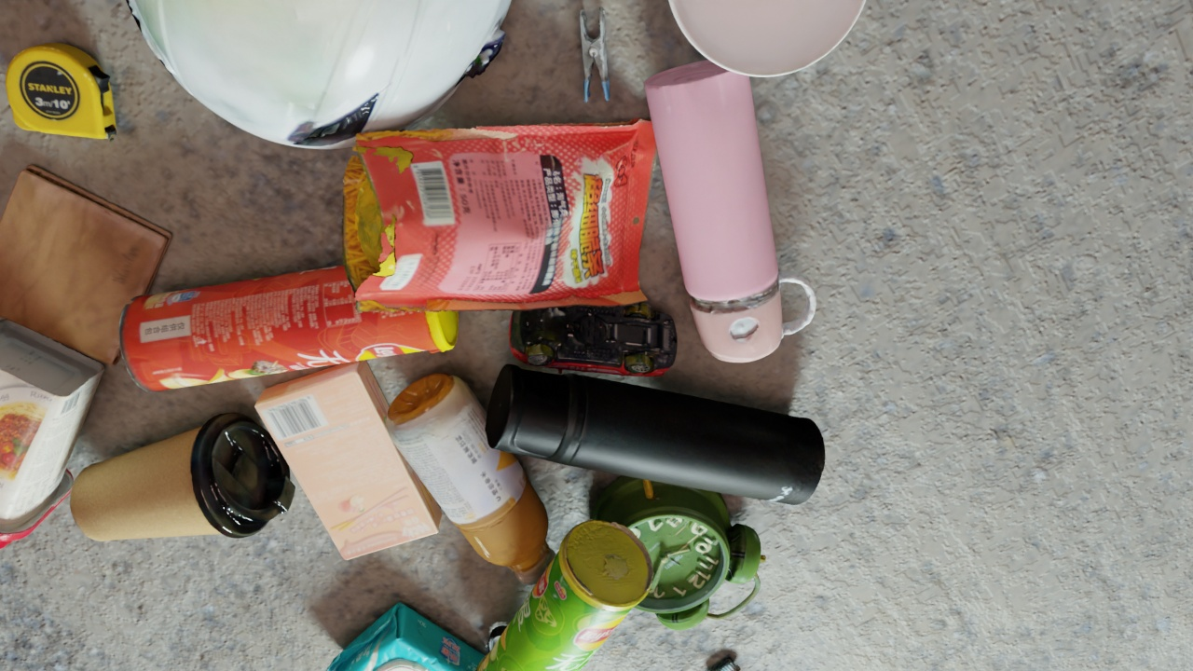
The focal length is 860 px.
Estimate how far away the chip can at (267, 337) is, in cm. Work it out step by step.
Opposite edges: (123, 359), (455, 312)
Real span parallel to the image plane ≈ 23.2 cm
Apparent span = sqrt((455 - 123)^2 + (359 - 312)^2) = 335 px
Depth = focal length * real span / apparent span = 860 * 23.2 / 335 = 59.6 cm
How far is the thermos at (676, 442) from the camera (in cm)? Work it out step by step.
Opposite edges: (488, 404), (824, 466)
Real span parallel to the image plane ≈ 25.2 cm
Apparent span = sqrt((824 - 488)^2 + (466 - 404)^2) = 342 px
Depth = focal length * real span / apparent span = 860 * 25.2 / 342 = 63.4 cm
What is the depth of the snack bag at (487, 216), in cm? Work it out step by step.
Opposite edges: (356, 151), (654, 141)
Real span parallel to the image plane ≈ 19.1 cm
Apparent span = sqrt((654 - 356)^2 + (151 - 141)^2) = 298 px
Depth = focal length * real span / apparent span = 860 * 19.1 / 298 = 55.1 cm
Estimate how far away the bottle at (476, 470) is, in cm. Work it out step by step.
Opposite edges: (409, 384), (542, 571)
Real span parallel to the image plane ≈ 17.6 cm
Apparent span = sqrt((542 - 409)^2 + (571 - 384)^2) = 229 px
Depth = focal length * real span / apparent span = 860 * 17.6 / 229 = 66.1 cm
